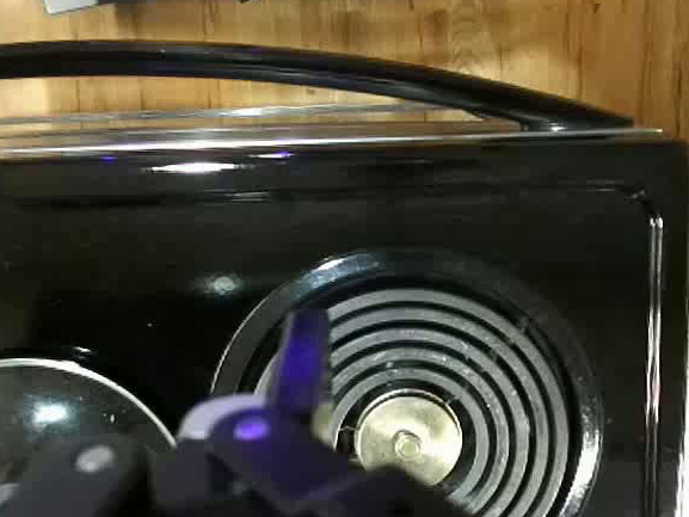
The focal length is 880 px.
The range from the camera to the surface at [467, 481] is 51.7 centimeters.
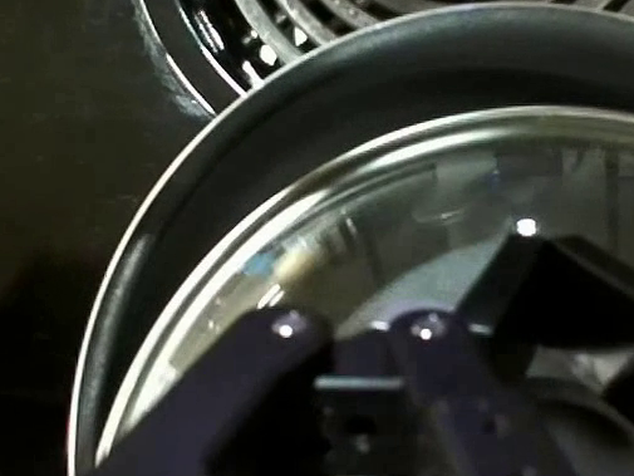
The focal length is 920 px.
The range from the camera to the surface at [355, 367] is 11.6 centimeters.
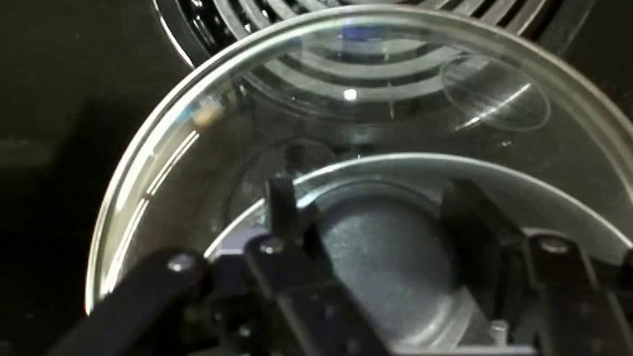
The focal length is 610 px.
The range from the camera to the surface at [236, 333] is 12.1 centimeters.
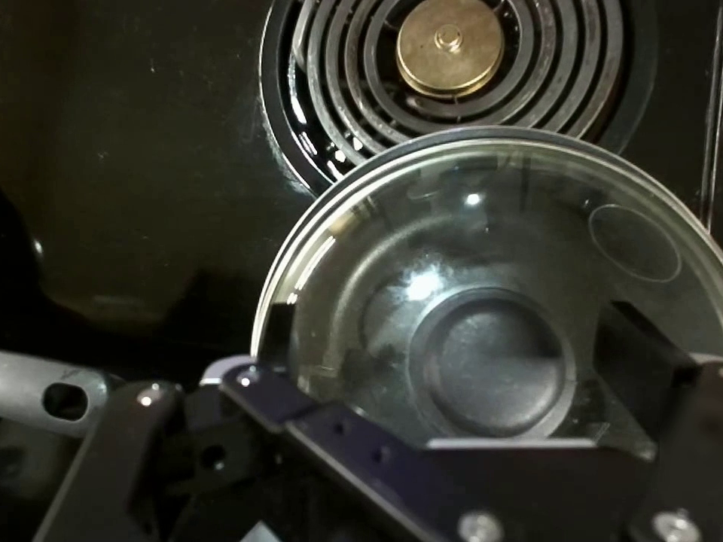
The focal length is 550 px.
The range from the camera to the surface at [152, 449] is 9.2 centimeters.
